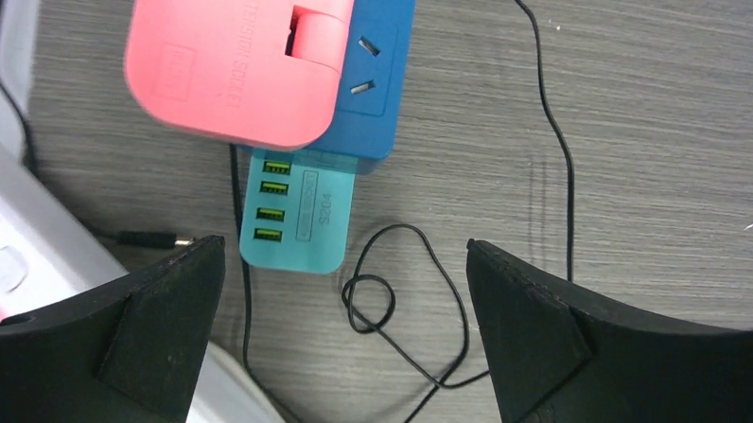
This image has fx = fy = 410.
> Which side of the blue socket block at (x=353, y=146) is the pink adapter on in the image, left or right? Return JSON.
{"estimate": "left"}
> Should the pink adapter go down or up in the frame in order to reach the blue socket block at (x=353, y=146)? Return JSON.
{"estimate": "down"}
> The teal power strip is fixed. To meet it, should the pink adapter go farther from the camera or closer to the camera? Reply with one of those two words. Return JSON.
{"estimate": "farther"}
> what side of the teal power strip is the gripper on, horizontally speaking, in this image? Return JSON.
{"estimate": "right"}
